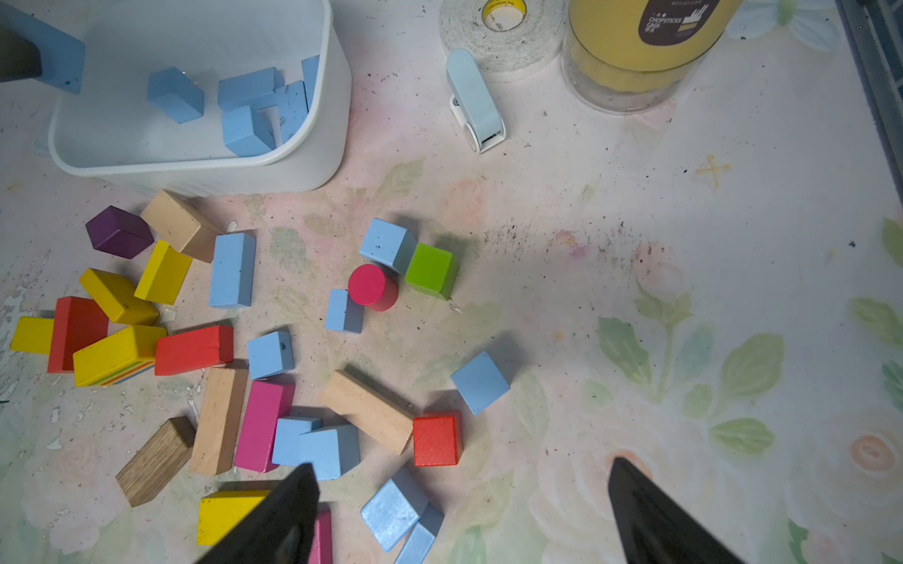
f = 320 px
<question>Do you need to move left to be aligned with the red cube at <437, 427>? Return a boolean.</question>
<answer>true</answer>
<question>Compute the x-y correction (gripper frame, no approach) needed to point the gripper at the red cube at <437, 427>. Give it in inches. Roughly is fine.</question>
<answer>1 in left, then 3 in down</answer>
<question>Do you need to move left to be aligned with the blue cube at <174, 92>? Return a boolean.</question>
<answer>true</answer>
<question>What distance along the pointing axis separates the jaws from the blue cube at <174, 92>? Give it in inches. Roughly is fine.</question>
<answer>11 in</answer>
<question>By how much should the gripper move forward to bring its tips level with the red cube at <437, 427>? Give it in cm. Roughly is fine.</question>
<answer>9 cm</answer>
